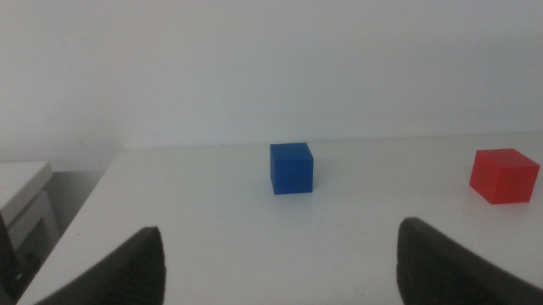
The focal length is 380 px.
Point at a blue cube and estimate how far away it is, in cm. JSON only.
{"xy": [291, 168], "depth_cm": 48.8}
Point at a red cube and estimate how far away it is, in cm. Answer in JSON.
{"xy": [504, 176], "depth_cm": 45.3}
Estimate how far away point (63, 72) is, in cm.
59.7
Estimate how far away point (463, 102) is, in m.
0.647
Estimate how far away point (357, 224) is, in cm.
44.3
